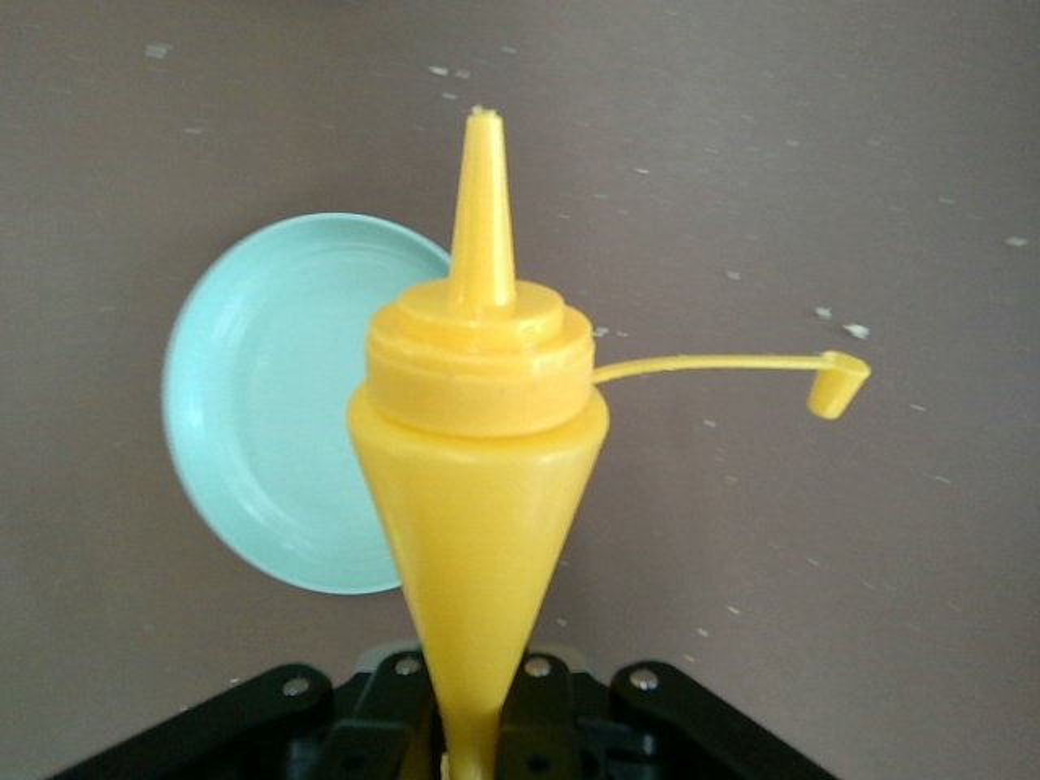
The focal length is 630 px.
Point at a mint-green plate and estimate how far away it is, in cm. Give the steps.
Position in the image: (265, 353)
Edge pixels: (266, 573), (321, 214)
Span in the image = √((321 - 266)² + (573 - 214)²) = 363 px
Physical span ≈ 19.4 cm
Depth = focal length × physical span / span in the image = 630 × 19.4 / 363 = 33.7 cm
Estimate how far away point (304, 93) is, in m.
0.34
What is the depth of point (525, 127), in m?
0.32
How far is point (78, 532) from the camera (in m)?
0.40
